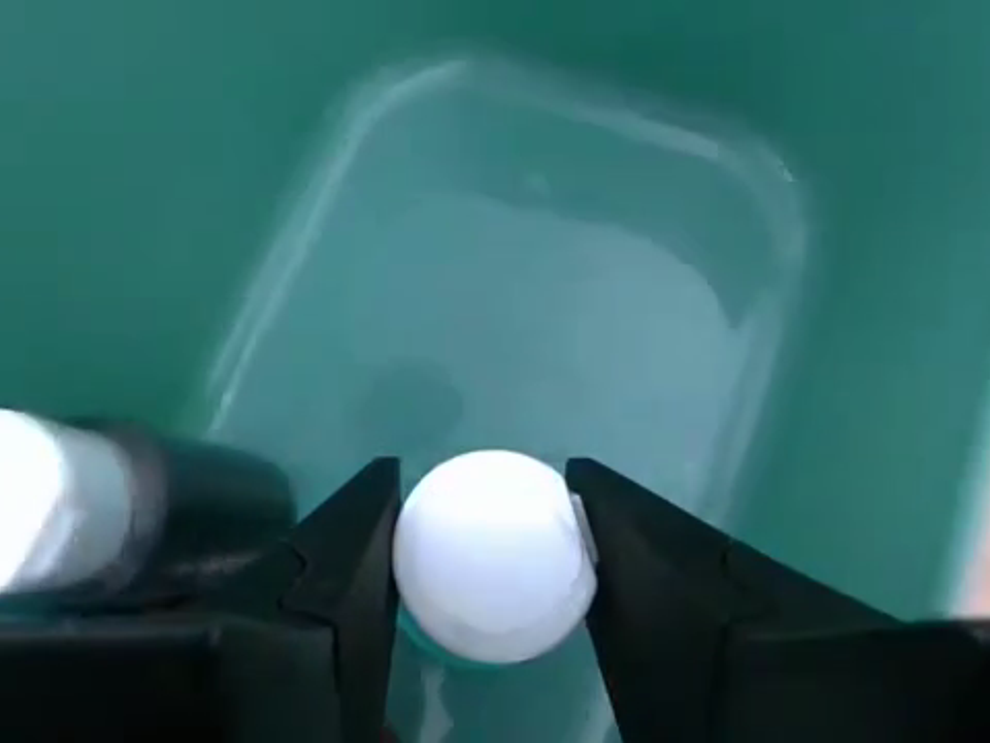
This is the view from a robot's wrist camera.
1. Edge to edge, how wide is the white cap at (491, 560)? Tell me briefly.
24 millimeters wide.
2. How distant is the white cap at (491, 560) from the teal bin at (634, 234)? Tell me briefly.
Somewhere around 140 millimeters.
3. Can you tell how far the small white-capped paint bottle at (87, 512) is from the camera? Tell me briefly.
It's about 98 millimeters away.
4. Which one is closer up, the white cap at (491, 560) or the teal bin? Tell me briefly.
The white cap, by the look of it.
